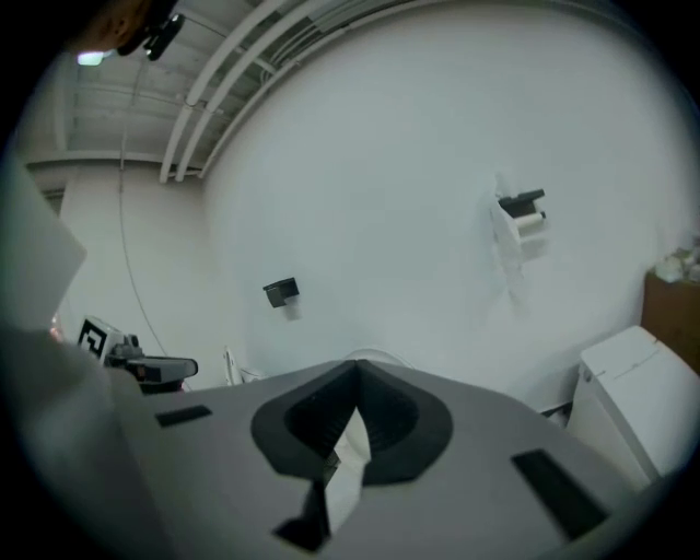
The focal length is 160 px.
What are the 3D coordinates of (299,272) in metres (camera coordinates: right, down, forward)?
(-0.308, -0.033, 0.882)

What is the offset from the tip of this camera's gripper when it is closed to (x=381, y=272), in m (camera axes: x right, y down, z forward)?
(0.117, -0.078, 0.580)

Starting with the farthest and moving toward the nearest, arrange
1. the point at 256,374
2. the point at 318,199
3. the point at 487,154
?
the point at 256,374 → the point at 318,199 → the point at 487,154

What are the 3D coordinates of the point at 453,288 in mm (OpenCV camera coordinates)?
(374, 35, 574)

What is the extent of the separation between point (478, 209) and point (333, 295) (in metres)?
0.722

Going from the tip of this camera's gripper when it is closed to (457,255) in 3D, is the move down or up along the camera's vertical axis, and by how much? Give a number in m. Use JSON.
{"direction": "up", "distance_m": 0.140}

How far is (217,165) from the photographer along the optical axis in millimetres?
1167

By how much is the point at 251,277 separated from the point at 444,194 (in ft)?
4.169

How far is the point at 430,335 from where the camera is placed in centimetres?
63.9

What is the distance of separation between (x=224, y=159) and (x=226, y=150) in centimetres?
8.8

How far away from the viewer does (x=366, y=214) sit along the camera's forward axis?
0.666 meters

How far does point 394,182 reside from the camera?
23.36 inches

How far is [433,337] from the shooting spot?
0.634m

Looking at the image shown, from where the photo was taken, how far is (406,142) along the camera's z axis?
537 mm

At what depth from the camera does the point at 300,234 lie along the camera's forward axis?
83.1cm

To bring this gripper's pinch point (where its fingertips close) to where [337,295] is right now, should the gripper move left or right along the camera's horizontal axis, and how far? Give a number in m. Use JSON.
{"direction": "left", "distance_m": 0.079}

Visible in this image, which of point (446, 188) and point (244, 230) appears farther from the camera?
point (244, 230)

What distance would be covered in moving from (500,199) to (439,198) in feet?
0.703

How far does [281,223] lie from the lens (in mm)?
877

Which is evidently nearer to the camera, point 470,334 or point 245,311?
point 470,334

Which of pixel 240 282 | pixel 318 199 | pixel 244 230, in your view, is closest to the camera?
pixel 318 199

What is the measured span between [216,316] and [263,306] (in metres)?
0.781

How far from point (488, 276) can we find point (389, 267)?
0.382 meters

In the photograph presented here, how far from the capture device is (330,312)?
83.6cm

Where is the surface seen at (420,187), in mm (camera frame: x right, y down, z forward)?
(249, -348, 558)

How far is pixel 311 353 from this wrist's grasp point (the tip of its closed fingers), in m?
0.990

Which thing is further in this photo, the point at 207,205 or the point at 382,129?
the point at 207,205
